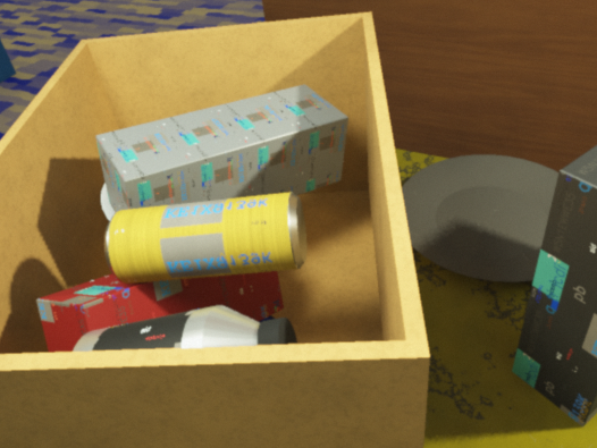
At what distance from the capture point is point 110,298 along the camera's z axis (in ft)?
1.234

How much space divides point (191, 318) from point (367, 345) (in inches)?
4.54

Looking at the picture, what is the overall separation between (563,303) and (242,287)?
0.802ft

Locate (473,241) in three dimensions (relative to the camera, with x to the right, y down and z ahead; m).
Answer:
(0.187, 0.018, 0.595)

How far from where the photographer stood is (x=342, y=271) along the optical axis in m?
0.584

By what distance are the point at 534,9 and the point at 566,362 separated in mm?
617

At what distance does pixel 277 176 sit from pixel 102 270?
22.1 centimetres

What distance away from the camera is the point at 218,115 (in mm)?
489

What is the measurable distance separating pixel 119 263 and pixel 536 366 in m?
0.331

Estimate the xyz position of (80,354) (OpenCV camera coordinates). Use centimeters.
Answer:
(-10.4, 6.2, 26.7)

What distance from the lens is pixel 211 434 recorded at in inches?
11.76

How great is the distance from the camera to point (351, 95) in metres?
0.595

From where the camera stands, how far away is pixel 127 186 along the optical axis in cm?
41.4

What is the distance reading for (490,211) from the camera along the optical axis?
0.627m

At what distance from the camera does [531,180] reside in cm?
64.7

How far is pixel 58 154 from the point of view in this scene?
0.499 meters

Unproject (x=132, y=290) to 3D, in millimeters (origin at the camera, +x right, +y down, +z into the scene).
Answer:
(-116, 47, 389)
